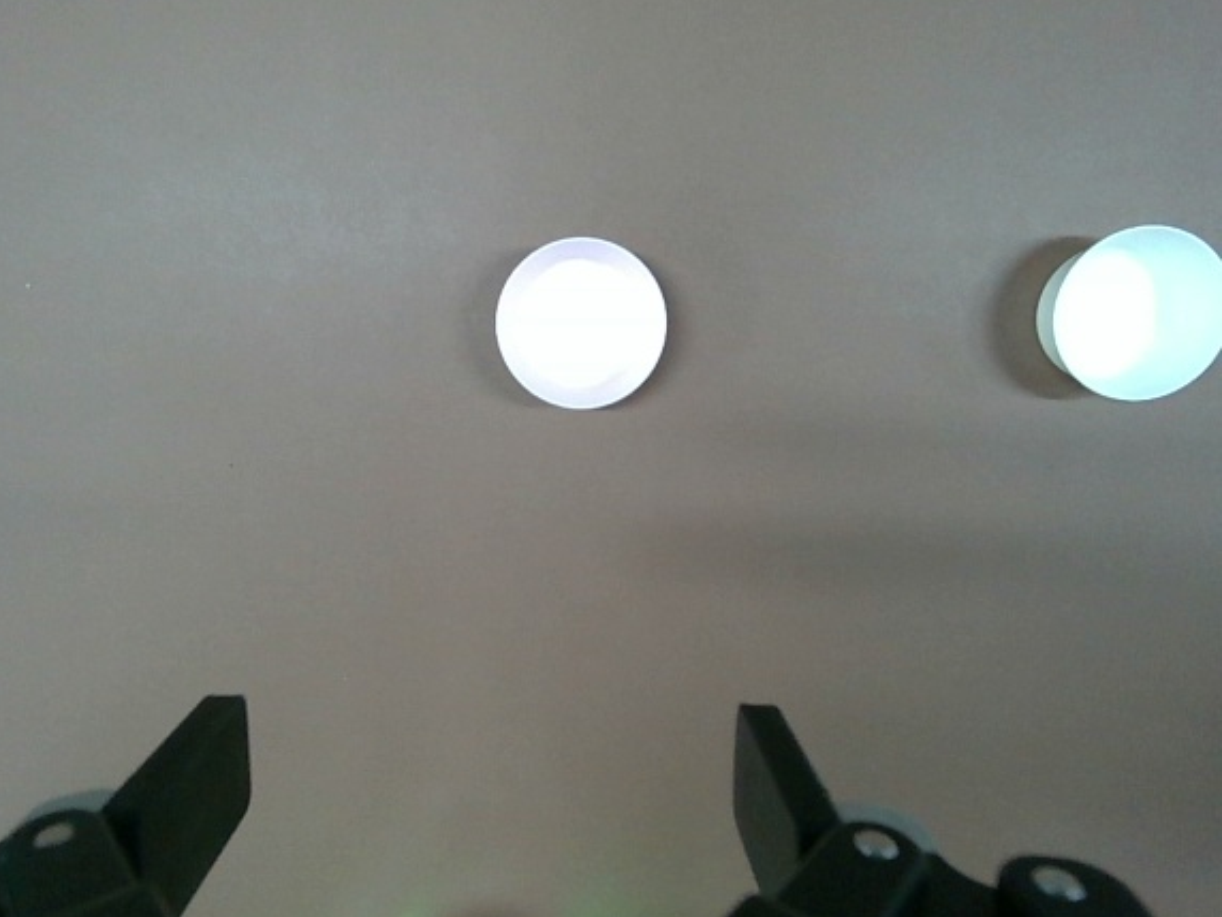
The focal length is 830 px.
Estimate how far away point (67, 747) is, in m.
0.693
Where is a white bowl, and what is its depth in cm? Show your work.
Pixel: (1137, 317)
Edges: (1128, 229), (1128, 400)
Span in pixels = 400 − 229 = 171 px
True span ≈ 11.9 cm
Distance = focal length × true span / span in pixels = 830 × 11.9 / 171 = 57.8 cm
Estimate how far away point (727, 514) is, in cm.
64.2
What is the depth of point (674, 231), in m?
0.613
